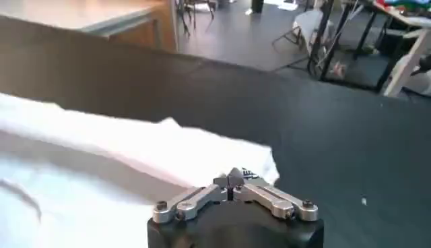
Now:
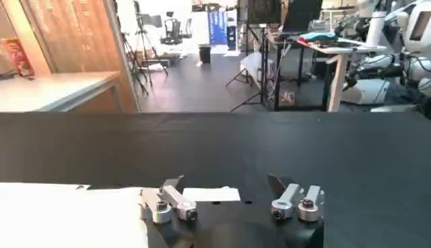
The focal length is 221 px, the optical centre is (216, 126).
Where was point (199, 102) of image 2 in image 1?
[240, 54]
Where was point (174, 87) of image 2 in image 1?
[217, 33]
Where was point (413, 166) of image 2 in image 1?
out of view
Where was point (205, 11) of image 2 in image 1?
out of view
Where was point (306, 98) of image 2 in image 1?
[359, 74]
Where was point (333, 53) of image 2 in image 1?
[416, 26]
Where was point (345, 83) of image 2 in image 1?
[417, 67]
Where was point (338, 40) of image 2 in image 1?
[429, 9]
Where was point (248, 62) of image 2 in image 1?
[304, 19]
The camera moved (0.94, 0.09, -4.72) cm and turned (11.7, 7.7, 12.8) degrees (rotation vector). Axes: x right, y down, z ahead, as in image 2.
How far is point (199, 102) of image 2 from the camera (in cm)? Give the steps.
Match in image 1: (240, 54)
Lens distortion: small
With the camera's turn undone = (240, 54) rotated by (-11.7, -7.7, -12.8) degrees = (199, 101)
Disparity in y = 101 - 102 = -1 px, too small to triangulate
Estimated depth ≈ 307.1 cm
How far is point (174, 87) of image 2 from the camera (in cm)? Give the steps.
Match in image 1: (217, 33)
Lens distortion: small
With the camera's turn undone = (217, 33) rotated by (-11.7, -7.7, -12.8) degrees = (173, 87)
Disparity in x = 173 - 174 = -1 px, too small to triangulate
Estimated depth ≈ 377.9 cm
